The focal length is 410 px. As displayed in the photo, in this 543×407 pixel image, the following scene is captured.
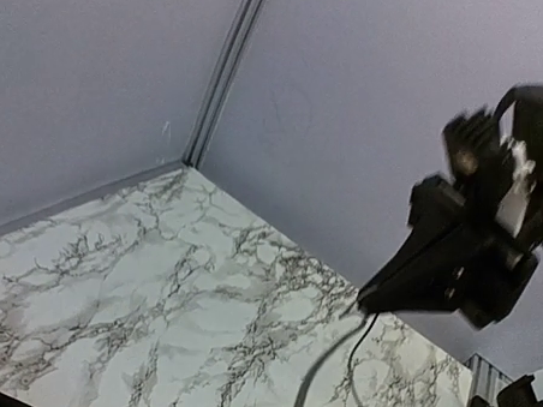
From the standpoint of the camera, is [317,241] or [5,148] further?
[317,241]

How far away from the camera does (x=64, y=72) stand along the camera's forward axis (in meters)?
0.49

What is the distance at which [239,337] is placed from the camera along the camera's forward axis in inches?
20.95

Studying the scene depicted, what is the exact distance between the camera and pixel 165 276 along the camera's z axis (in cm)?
57.2

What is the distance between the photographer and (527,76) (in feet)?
1.73

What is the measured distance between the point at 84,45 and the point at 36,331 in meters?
0.38

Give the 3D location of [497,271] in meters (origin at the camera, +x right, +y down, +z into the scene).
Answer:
(0.148, 0.043, 0.235)

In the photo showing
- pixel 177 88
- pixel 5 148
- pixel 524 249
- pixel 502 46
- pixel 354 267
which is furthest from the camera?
pixel 354 267

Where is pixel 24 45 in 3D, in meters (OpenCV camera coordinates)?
(-0.302, -0.198, 0.411)

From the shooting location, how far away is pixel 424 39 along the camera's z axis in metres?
0.59

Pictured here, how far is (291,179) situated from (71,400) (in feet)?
1.85

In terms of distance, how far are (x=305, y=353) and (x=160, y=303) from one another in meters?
0.22

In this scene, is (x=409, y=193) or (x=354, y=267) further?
(x=354, y=267)

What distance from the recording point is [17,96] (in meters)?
0.45

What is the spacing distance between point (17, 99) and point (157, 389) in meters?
0.40

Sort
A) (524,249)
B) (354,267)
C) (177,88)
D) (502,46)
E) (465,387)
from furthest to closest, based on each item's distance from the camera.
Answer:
(354,267) > (177,88) > (465,387) > (502,46) > (524,249)

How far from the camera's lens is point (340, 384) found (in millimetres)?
524

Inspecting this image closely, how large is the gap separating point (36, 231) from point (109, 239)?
0.12 metres

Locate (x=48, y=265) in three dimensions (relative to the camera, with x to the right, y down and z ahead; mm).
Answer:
(-307, 81, 497)

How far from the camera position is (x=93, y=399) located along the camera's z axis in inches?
14.87

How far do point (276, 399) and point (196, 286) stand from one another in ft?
0.66

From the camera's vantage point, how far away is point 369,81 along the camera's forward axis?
665mm

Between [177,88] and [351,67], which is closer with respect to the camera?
[351,67]
